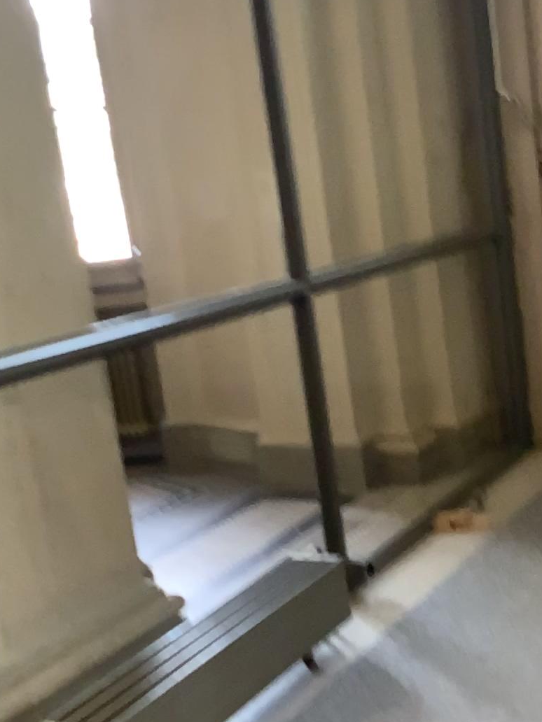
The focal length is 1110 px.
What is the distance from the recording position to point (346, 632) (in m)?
3.63

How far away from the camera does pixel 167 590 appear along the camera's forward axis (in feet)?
13.9

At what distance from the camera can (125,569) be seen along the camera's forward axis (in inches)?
142

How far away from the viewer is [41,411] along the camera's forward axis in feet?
10.9

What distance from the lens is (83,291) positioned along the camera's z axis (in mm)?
3538

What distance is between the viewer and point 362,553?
4.32 metres

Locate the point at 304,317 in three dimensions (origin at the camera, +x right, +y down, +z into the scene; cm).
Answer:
(12, -15, 386)

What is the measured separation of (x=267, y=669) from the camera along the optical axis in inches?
122

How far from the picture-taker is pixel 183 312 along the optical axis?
10.9 feet

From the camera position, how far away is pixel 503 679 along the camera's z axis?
10.2 feet
